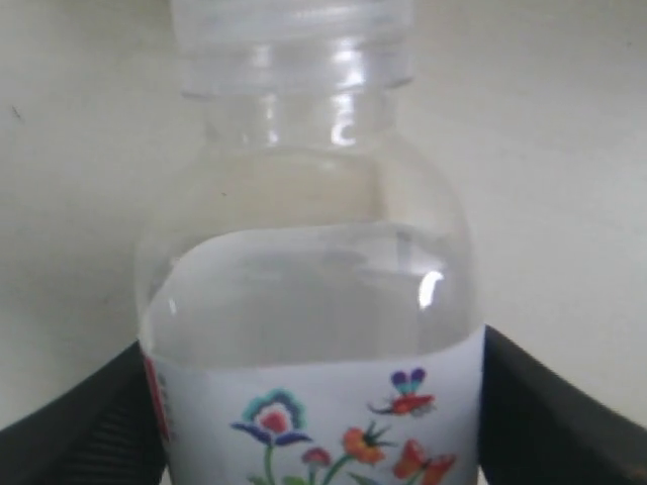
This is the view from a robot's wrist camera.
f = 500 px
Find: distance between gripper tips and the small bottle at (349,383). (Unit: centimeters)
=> Something like 4.3 cm.
